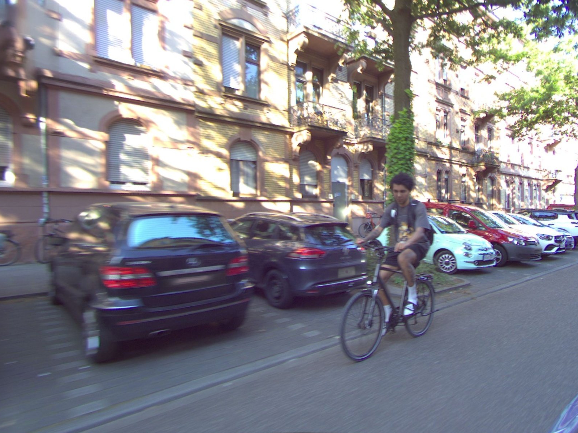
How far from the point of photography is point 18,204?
9285mm

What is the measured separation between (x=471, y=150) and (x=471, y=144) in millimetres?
444

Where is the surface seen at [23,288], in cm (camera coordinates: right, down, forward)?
(-461, 120, 644)

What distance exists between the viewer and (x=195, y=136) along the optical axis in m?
12.0

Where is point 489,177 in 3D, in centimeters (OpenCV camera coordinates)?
(1517, -284, 2649)

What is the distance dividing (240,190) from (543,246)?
10.3 meters

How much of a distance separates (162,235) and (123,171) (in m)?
8.02

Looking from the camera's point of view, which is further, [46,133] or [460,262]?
[46,133]

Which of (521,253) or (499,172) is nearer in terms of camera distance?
(521,253)

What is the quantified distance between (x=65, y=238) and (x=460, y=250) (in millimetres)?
8133

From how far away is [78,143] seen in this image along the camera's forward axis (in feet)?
32.7

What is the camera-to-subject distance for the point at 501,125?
89.8 ft

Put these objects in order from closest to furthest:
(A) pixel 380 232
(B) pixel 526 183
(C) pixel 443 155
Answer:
(A) pixel 380 232
(C) pixel 443 155
(B) pixel 526 183

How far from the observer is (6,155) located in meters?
9.32

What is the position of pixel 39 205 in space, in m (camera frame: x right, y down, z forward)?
(-6.46, -0.28, 9.55)

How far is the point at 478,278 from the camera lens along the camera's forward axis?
8165 mm

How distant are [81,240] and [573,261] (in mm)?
13236

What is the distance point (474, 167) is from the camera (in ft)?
81.1

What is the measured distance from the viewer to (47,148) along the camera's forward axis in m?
9.59

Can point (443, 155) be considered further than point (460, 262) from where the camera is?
Yes

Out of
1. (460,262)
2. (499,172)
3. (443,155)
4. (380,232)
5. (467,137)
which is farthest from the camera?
(499,172)

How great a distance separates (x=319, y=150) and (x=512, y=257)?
850cm

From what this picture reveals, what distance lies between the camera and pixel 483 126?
25736 millimetres
